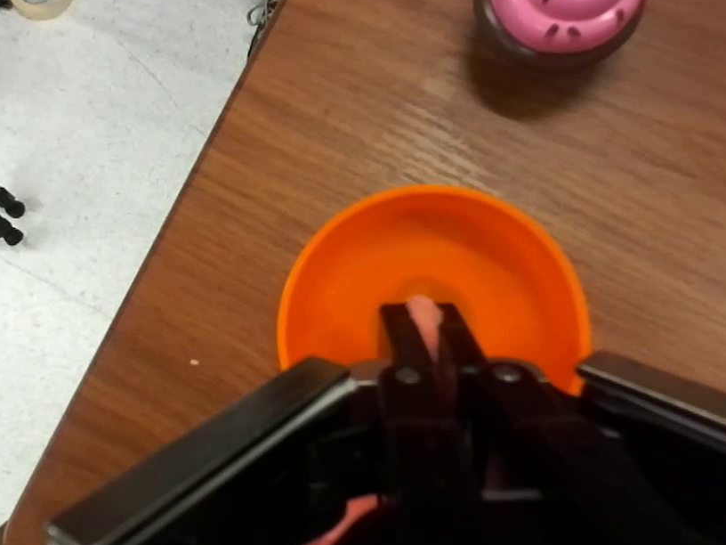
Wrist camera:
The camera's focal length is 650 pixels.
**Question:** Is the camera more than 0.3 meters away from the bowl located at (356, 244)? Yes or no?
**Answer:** no

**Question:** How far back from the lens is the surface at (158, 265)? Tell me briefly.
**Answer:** Close to 0.233 meters.

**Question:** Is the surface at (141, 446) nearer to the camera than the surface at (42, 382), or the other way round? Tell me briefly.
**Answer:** The surface at (141, 446) is nearer.

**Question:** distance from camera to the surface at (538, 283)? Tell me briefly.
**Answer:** Close to 0.197 meters.

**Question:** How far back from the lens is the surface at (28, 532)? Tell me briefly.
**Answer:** Approximately 0.221 meters.

